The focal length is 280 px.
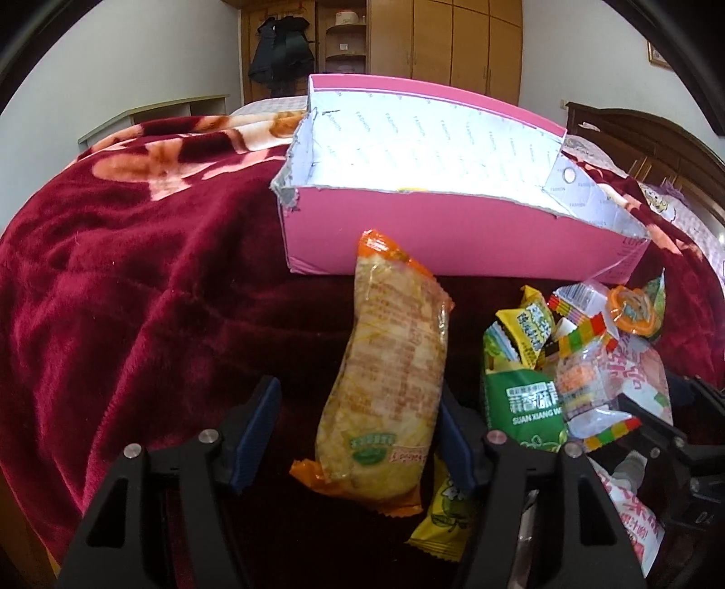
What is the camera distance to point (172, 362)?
10.0 cm

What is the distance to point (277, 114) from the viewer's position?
0.419 m

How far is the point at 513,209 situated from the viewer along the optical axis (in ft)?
0.331

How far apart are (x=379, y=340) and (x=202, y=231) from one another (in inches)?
4.20

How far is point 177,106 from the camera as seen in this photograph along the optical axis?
101.5 cm

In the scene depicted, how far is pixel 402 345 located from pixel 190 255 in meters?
0.106

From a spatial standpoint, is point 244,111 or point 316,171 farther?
point 244,111

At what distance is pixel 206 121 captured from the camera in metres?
0.310

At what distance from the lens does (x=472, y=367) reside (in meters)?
0.114

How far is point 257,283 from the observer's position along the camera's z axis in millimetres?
132

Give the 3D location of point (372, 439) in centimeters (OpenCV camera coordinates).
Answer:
(0.7, 3.9, 7.6)

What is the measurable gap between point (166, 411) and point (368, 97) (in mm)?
260

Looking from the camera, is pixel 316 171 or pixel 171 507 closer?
pixel 171 507

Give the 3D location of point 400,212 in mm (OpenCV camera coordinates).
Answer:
(20, -39, 105)

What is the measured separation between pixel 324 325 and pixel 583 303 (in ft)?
0.476

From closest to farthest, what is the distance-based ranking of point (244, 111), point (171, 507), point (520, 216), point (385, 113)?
point (171, 507) < point (520, 216) < point (385, 113) < point (244, 111)

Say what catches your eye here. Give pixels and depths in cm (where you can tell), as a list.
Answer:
- open pink box (453, 236): 11.4 cm
- dark headboard (657, 136)
- long orange cracker pack (390, 376): 8.6 cm

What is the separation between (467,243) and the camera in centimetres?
11.7
